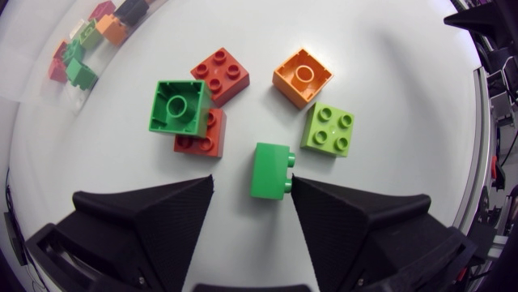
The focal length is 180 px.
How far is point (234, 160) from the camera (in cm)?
13.4
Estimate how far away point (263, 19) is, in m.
0.15
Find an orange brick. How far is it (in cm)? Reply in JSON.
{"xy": [302, 76], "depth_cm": 13.0}
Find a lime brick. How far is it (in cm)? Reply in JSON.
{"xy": [329, 129], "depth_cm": 11.7}
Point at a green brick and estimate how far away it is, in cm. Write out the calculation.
Pixel: (271, 169)
Endpoints: (269, 199), (276, 144)
Apparent span = sqrt((276 - 269)^2 + (199 - 144)^2) = 55 px
Real span: about 3.2 cm
Distance from the camera = focal length * real span / apparent span = 180 * 3.2 / 55 = 10.5 cm
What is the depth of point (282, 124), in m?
0.14
